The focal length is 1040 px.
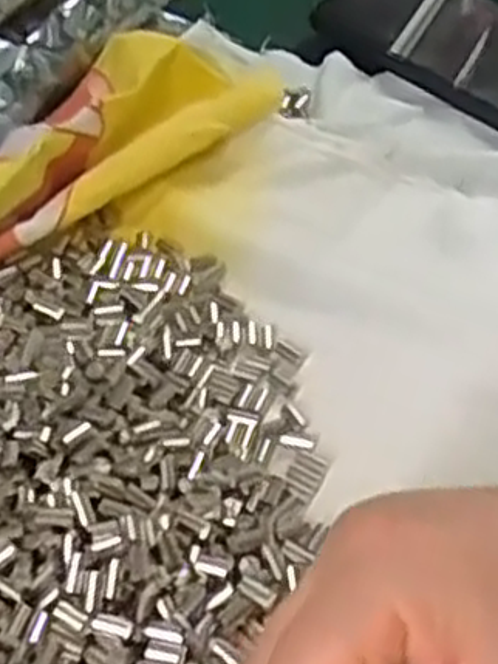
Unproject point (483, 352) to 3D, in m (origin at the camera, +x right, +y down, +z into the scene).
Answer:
(0.086, 0.007, 0.377)

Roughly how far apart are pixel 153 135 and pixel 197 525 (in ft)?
0.566

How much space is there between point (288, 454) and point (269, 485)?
0.016 metres

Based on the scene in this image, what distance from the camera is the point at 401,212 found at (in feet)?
1.405

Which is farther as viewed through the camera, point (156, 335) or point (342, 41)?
point (342, 41)

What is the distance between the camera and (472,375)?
367 millimetres

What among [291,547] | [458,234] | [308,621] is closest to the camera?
[308,621]

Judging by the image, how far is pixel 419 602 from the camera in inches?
8.88

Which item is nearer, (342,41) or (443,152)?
(443,152)

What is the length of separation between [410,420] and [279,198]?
124 mm

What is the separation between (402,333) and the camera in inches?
14.91

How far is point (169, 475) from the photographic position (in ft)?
1.103

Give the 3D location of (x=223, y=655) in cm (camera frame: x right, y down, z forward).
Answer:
(-0.7, 9.0, 30.4)

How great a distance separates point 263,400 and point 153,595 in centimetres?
8.8

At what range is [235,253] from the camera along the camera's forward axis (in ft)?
1.357

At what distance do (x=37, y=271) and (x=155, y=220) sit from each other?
56 millimetres

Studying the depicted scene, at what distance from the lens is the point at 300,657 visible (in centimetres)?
22.7

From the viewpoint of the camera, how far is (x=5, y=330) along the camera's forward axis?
0.375 meters

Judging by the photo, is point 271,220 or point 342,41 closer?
point 271,220

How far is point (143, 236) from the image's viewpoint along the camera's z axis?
426 mm

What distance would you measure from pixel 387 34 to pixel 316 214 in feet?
0.449

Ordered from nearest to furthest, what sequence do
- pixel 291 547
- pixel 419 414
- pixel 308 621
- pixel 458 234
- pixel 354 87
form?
pixel 308 621
pixel 291 547
pixel 419 414
pixel 458 234
pixel 354 87

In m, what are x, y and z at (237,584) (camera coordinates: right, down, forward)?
(-0.003, 0.073, 0.313)
